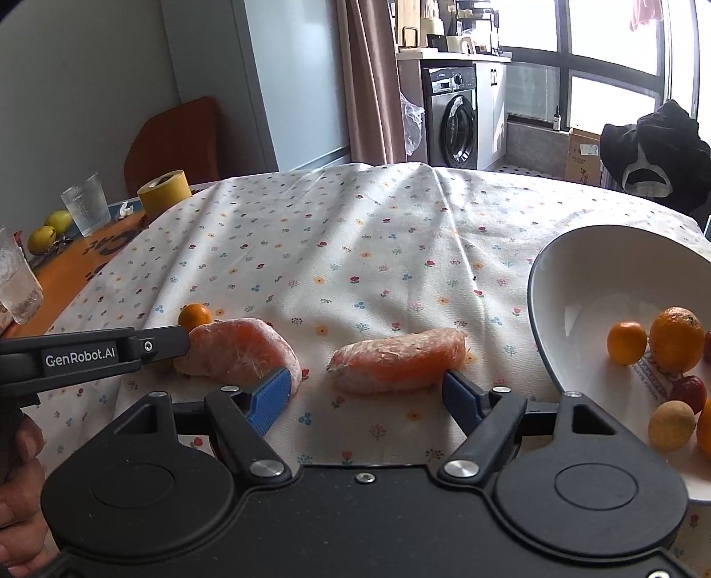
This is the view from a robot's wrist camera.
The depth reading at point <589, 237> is 7.5 inches.
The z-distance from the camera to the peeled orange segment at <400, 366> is 6.1 inches.
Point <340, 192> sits 14.6 inches from the camera.
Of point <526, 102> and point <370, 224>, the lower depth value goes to point <370, 224>.
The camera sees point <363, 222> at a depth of 12.0 inches.
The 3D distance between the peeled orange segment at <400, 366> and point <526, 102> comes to 110.1 inches.
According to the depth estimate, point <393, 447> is 5.6 inches from the camera.
